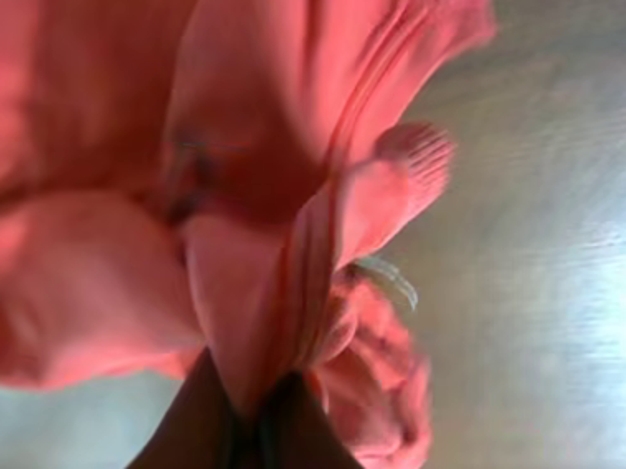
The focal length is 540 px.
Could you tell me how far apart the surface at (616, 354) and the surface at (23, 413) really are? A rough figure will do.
The distance is about 34 centimeters.

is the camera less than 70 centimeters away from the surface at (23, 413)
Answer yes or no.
yes

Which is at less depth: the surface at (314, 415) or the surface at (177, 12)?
That's the surface at (314, 415).

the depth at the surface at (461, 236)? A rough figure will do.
24 centimeters, roughly.

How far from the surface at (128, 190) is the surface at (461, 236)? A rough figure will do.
Estimated: 15 centimeters.

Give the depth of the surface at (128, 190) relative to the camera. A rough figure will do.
About 24 centimeters.

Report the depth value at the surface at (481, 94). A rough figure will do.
The depth is 22 centimeters.

